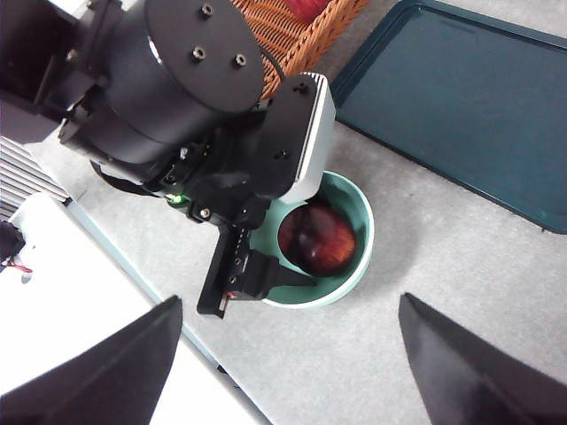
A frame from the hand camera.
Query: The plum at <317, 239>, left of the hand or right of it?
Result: right
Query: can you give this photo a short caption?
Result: robot gripper over a fruit in a bowl
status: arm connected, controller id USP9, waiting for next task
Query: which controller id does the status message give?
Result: the controller id is USP9.
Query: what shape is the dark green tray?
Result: it looks like a rectangle with rounded corners.
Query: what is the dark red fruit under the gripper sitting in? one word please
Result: bowl
